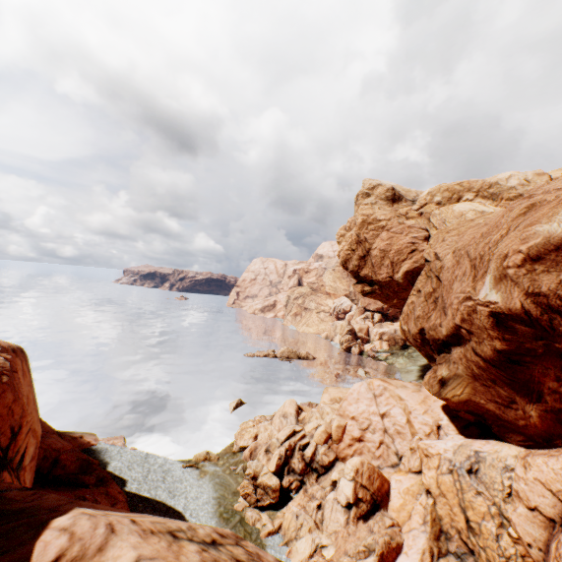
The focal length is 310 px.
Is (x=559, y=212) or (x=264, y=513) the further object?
(x=264, y=513)

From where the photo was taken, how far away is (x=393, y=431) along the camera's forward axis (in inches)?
1089

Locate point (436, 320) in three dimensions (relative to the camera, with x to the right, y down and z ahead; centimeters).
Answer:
(1111, 288, 2269)

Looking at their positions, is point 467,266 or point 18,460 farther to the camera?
point 467,266

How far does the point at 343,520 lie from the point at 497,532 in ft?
31.0

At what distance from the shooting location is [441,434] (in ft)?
81.7

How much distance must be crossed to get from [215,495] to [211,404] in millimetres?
20347

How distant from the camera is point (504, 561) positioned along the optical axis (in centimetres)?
1743

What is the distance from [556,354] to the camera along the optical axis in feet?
52.0

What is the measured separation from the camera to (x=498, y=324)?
55.2ft

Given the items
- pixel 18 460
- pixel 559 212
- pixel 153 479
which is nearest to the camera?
pixel 18 460

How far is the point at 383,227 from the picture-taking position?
56.6m

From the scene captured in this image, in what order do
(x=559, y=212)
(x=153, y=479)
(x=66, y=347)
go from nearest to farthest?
(x=559, y=212) → (x=153, y=479) → (x=66, y=347)

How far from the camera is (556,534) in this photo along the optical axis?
1520cm

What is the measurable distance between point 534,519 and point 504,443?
4.21m

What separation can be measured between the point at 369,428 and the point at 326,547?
10.1m

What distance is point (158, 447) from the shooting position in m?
33.7

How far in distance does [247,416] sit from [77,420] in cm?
2092

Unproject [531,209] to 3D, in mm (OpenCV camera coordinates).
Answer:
(13289, -3761, 17066)

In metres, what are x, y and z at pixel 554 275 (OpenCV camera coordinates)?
(12.71, -0.23, 14.90)

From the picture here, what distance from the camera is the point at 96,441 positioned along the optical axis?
3293 cm

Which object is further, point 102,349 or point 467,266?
point 102,349

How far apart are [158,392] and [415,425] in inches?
1477
